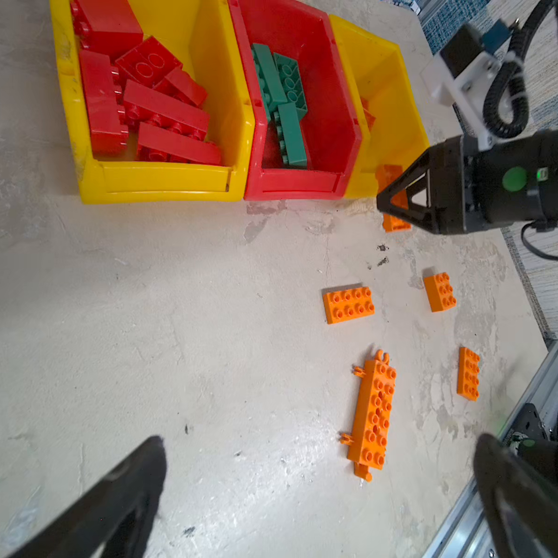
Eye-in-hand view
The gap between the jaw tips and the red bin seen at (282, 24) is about 37.1 cm.
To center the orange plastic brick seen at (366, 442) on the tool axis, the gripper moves 5.0 cm right and 19.6 cm down.
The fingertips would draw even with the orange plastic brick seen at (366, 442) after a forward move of 14.4 cm.
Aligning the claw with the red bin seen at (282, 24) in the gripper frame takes 3.2 cm left and 15.5 cm up.
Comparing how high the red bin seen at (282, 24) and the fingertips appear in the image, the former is higher.
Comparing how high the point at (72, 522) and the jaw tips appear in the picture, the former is lower.
